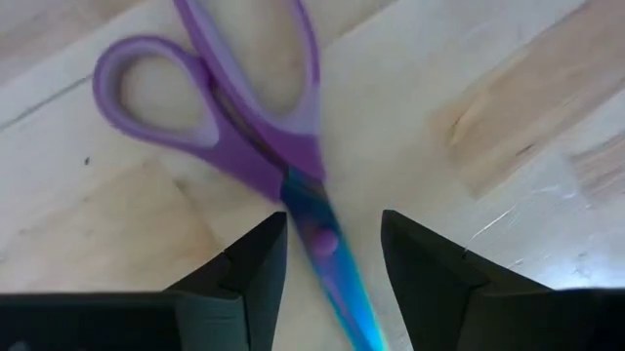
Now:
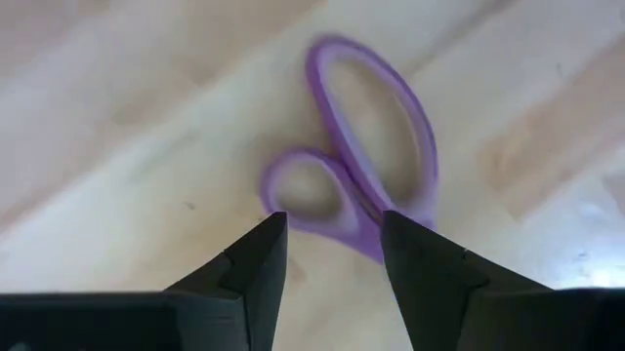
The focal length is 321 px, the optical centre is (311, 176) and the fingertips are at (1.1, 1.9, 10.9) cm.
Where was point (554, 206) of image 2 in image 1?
[515, 184]
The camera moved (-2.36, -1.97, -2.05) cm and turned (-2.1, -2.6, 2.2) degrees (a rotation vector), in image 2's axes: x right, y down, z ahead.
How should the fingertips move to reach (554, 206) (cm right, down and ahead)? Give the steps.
Same point in image 1: (515, 184)
Lens distortion: small
Corrected for the turn = (515, 184) rotated by (2.1, 2.6, -2.2) degrees = (536, 164)
Shift in y = 164 - 206 = -42 px
Pixels from centre = 164 - 176 = -12 px
Depth = (focal length · move down - pixels from centre · move ahead) / shift = (321 · (-1.97) - (-12) · (-2.05)) / (-42) = (-632.37 - 24.6) / (-42) = -656.97 / (-42) = 15.6 cm
Right of the camera ≈ 12.0 cm
Down from the camera ≈ 1.5 cm
From the fingertips = (right, down, depth) - fingertips = (12.0, 1.5, 15.6) - (1.1, 1.9, 10.9) = (10.9, -0.4, 4.7) cm
Is that point where the fingertips would close? no
